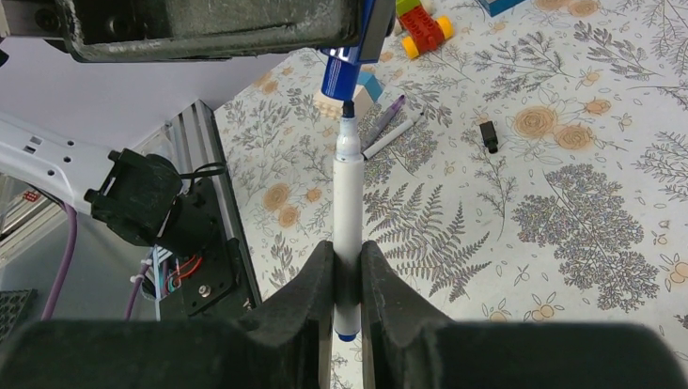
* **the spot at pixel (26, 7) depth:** 11.2 cm
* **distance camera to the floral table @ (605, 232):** 31.6 cm
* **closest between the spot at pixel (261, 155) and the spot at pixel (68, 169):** The spot at pixel (68, 169)
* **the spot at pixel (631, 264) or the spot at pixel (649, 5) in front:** The spot at pixel (631, 264)
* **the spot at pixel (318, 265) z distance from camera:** 11.4 cm
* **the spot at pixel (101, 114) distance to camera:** 69.0 cm
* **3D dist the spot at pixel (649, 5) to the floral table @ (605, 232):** 26.0 cm
